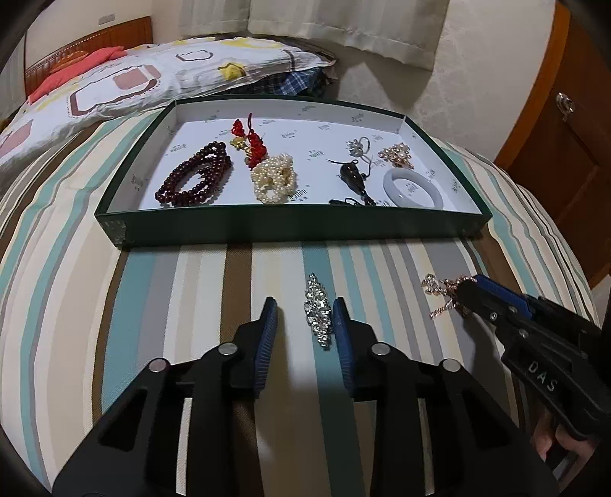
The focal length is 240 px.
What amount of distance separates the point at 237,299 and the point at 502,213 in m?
0.354

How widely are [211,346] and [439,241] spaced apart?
19.3 cm

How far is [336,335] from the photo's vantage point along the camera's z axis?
10.9 centimetres

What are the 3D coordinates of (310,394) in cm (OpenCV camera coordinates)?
(0.3, 7.4, 10.1)

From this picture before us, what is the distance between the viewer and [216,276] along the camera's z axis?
0.132 m

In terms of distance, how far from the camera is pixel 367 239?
0.558 feet

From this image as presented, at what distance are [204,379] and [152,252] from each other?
107 mm

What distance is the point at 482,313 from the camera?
0.370ft

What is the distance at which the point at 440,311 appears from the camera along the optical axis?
5.58 inches

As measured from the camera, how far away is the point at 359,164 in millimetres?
232

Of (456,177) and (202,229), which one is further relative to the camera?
(456,177)

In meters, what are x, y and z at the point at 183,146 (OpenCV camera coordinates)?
(-0.129, -0.106, 0.209)

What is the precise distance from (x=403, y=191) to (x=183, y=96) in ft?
1.779

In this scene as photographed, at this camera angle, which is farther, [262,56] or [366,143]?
[262,56]

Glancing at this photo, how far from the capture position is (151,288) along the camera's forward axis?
118mm

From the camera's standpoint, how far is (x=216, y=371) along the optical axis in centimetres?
6.4

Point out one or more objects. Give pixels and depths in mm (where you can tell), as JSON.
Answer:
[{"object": "red tassel", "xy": [255, 145], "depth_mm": 202}, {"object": "pearl bracelet", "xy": [273, 179]}, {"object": "shallow green tray", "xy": [290, 229], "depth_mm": 145}, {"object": "black pendant", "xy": [351, 177], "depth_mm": 199}, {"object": "chain", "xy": [438, 290]}, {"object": "patterned pillow", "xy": [145, 80], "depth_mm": 371}]
